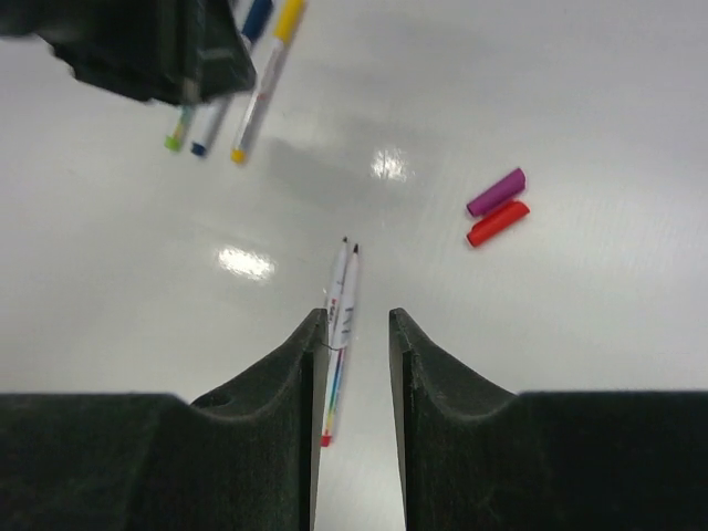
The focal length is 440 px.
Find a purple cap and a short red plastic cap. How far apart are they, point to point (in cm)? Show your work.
Purple cap: at (512, 183), depth ≈ 28.1 cm
Short red plastic cap: at (502, 218), depth ≈ 27.9 cm
Offset across the image ≈ 2.4 cm
Depth offset = 28.1 − 27.9 = 0.2 cm
Total distance = √(offset across the image² + depth offset²) = √(2.4² + 0.2²) = 2.4 cm
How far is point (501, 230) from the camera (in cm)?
28.2
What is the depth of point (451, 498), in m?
0.060
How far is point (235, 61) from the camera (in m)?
0.243
